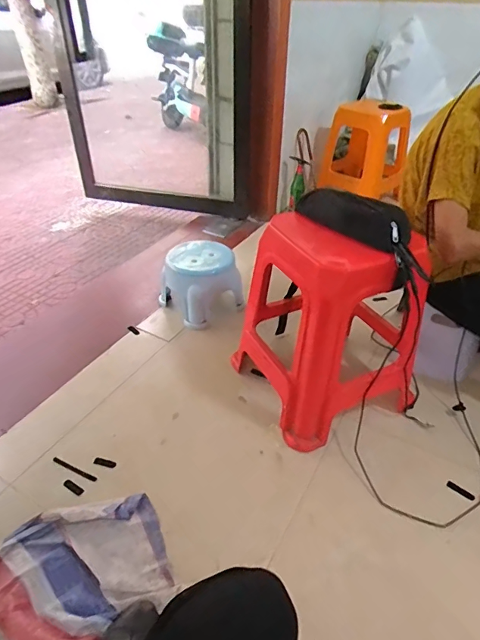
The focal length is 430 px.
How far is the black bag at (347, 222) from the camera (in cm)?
98.6
